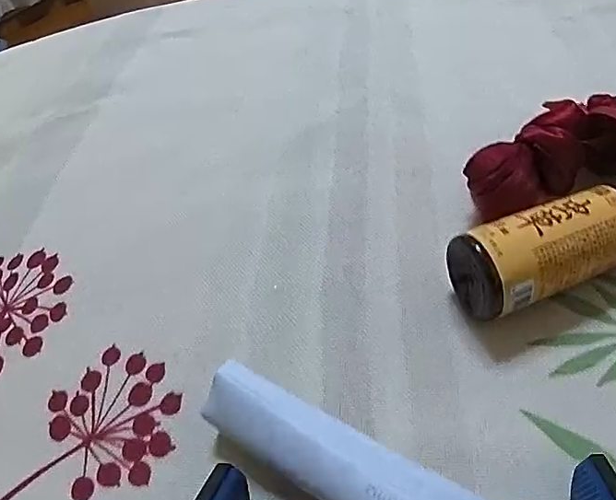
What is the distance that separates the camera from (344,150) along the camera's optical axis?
0.657ft

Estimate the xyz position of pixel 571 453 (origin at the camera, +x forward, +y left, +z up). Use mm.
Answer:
(112, -59, -45)

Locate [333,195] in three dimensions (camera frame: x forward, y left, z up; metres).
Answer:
(0.183, -0.008, 0.018)

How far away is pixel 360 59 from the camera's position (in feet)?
0.817

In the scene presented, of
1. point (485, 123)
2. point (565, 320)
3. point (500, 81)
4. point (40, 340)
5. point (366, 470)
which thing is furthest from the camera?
point (500, 81)

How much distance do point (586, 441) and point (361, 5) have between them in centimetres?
26.0

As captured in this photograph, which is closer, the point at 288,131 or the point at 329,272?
the point at 329,272

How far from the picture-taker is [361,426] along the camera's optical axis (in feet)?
0.412

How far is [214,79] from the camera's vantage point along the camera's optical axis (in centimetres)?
25.2

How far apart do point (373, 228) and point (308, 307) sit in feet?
0.112

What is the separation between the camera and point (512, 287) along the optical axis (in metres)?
0.128

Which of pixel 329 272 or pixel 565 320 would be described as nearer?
pixel 565 320

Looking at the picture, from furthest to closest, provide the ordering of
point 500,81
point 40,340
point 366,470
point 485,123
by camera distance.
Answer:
point 500,81 > point 485,123 > point 40,340 > point 366,470

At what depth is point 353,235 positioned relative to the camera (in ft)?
0.556

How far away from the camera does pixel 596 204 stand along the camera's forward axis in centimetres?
13.5

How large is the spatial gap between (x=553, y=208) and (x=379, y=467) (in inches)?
3.12

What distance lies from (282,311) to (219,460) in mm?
45

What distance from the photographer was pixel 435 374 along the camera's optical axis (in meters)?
0.133

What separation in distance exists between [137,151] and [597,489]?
198 millimetres

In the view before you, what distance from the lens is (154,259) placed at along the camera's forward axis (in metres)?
0.175

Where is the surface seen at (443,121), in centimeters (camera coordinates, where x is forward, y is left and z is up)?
(20.7, -4.9, 5.0)

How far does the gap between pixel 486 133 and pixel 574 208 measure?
71 mm

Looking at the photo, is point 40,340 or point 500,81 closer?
point 40,340
